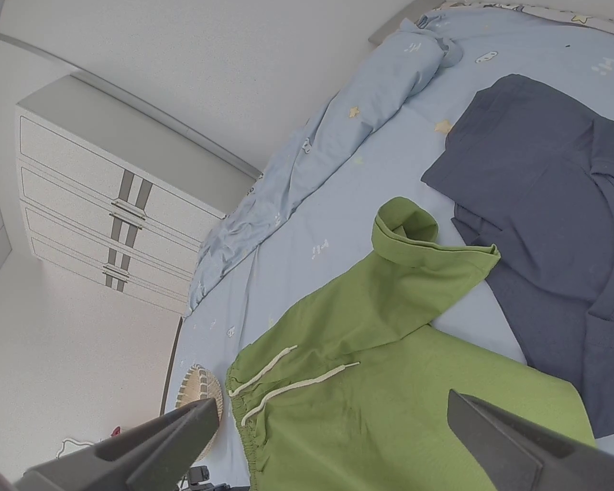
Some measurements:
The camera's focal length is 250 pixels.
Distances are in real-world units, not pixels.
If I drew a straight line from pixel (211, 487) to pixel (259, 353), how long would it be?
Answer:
About 10.2 in
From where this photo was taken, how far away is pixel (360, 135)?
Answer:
About 23.1 in
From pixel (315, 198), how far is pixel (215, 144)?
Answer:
About 52.1 in
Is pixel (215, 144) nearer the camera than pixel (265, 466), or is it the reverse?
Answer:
Pixel (265, 466)
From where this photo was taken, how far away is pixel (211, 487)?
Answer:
About 11.3 in
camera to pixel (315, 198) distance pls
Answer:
About 25.8 in
